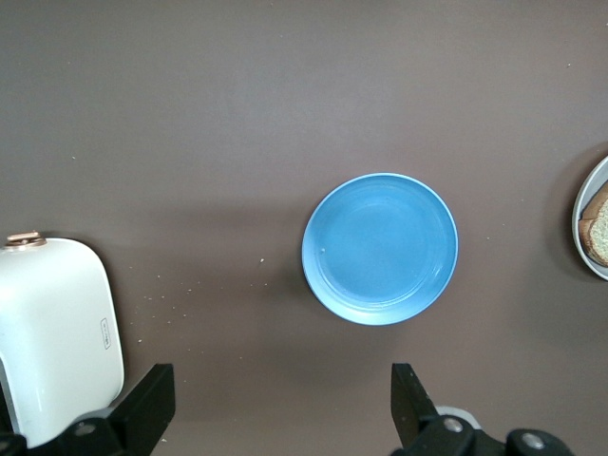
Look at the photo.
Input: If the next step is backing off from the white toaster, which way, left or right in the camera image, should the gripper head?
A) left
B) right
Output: B) right
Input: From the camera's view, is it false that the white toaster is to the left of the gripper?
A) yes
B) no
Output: B) no
